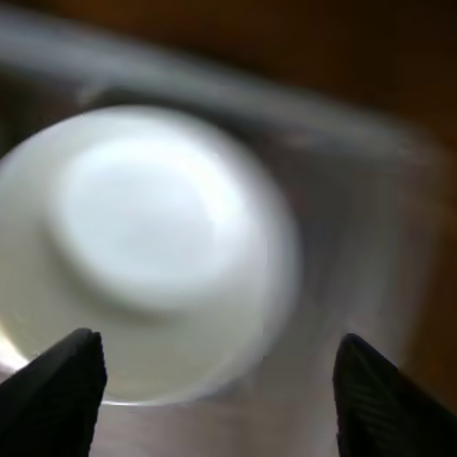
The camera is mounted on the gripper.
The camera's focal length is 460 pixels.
| the white bowl seen at <137, 249> L-R distance from jaws | 4.0 cm to the left |
| remaining gripper advance to the white bowl seen at <137, 249> | 13.2 cm |
